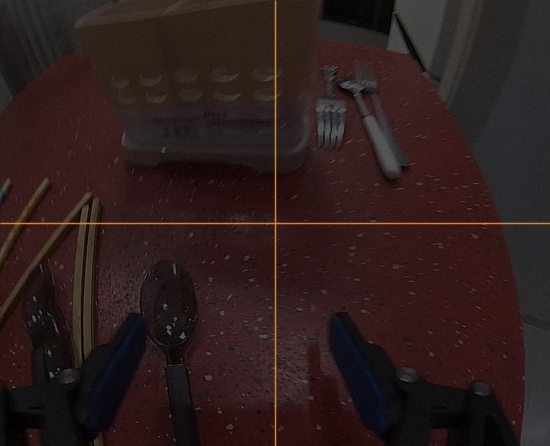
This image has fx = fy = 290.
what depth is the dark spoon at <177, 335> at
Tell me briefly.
Around 13.4 centimetres.

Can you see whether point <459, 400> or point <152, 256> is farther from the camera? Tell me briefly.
Point <152, 256>.

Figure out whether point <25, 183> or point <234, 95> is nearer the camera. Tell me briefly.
Going with point <234, 95>.

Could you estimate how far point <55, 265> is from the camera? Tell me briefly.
Estimated at 16.4 centimetres.

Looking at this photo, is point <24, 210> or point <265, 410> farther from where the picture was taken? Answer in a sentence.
Point <24, 210> lies farther out.

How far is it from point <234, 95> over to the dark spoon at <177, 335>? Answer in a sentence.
The distance is about 14.5 centimetres.

